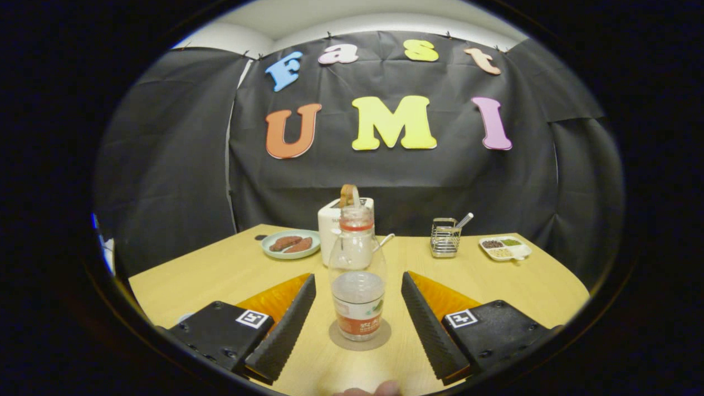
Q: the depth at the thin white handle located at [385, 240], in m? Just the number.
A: 0.525
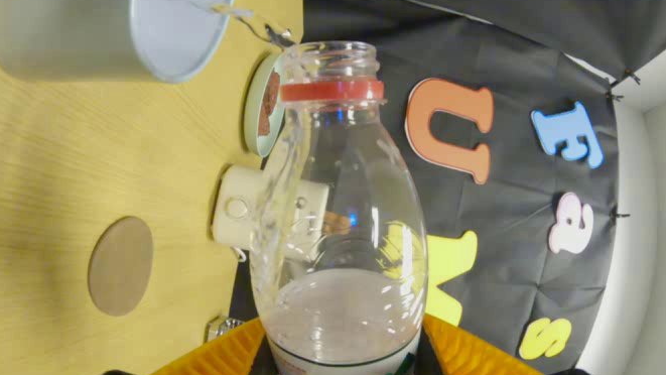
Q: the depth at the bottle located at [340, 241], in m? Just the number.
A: 0.089
